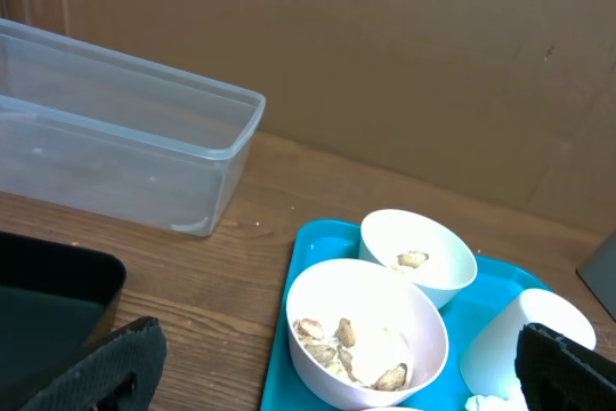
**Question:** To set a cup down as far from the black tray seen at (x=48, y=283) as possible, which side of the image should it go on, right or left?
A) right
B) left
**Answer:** A

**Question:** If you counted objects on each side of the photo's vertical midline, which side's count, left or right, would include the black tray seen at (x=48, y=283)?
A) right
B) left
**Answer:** B

